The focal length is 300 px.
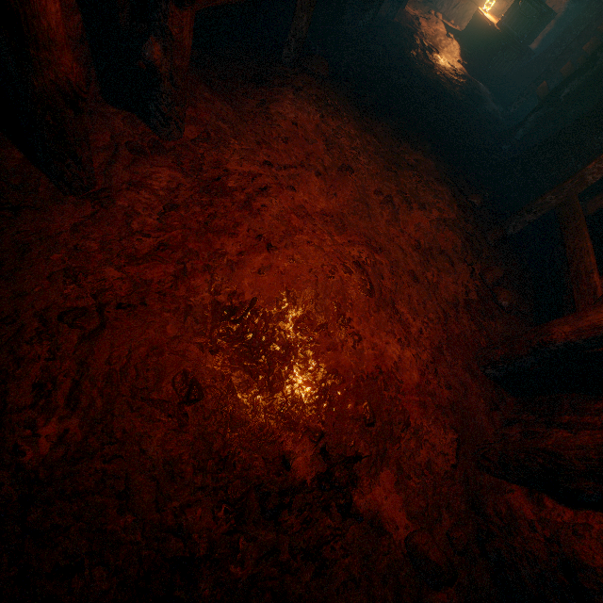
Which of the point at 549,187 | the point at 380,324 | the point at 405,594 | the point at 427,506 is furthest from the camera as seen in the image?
the point at 549,187

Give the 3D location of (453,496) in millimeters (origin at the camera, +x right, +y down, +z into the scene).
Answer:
(1165, 1490, 2309)

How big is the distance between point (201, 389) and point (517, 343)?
2.88 meters

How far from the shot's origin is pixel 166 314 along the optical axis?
2127 millimetres

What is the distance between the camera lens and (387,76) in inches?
242

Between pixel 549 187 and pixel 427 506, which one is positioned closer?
pixel 427 506

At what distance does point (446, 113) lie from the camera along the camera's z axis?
669 centimetres

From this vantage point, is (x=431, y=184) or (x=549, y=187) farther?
(x=549, y=187)

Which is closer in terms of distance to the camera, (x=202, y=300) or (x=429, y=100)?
(x=202, y=300)

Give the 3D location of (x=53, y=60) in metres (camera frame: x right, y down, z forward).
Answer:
(-1.34, -1.30, 1.63)

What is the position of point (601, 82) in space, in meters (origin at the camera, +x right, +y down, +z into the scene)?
(5.15, -3.76, 5.17)

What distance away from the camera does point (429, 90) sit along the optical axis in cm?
685

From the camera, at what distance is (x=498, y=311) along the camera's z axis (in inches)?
154

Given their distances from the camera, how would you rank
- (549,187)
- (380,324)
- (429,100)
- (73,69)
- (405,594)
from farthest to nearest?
(429,100) → (549,187) → (380,324) → (405,594) → (73,69)

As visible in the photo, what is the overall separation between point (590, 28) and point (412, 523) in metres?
10.8

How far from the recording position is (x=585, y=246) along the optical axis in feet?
10.7

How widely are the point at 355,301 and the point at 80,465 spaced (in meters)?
2.18

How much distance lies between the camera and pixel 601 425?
7.76ft

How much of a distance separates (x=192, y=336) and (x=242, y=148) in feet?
7.48

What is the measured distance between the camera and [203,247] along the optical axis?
246 centimetres

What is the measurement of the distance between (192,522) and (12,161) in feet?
8.13

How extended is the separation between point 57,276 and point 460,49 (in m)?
13.1

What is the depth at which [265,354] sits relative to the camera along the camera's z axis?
7.54ft
